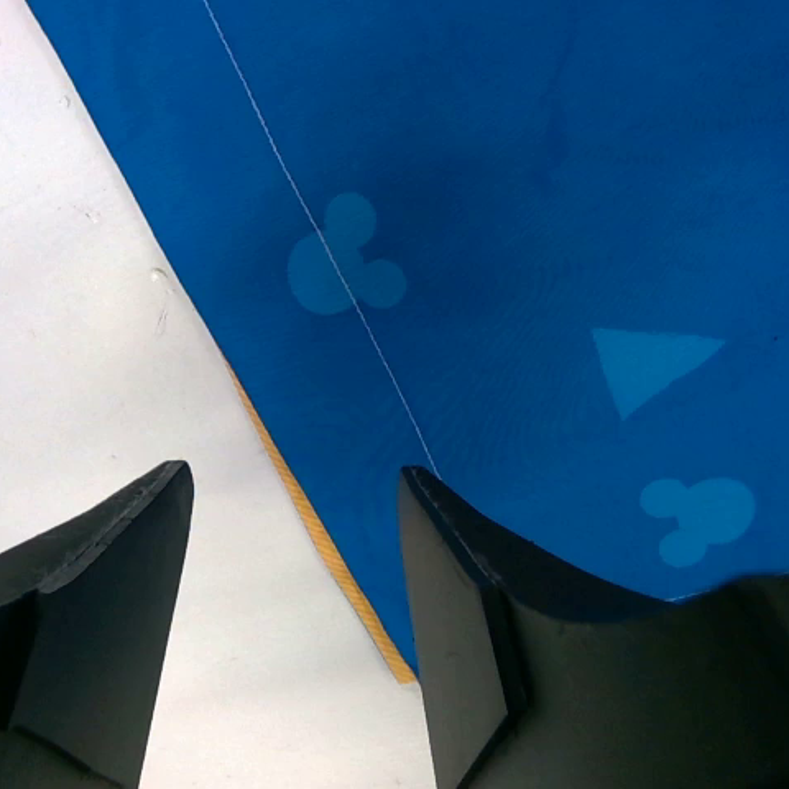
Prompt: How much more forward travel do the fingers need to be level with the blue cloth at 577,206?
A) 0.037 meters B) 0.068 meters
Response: B)

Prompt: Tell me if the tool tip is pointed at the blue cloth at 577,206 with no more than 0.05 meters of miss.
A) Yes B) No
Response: B)

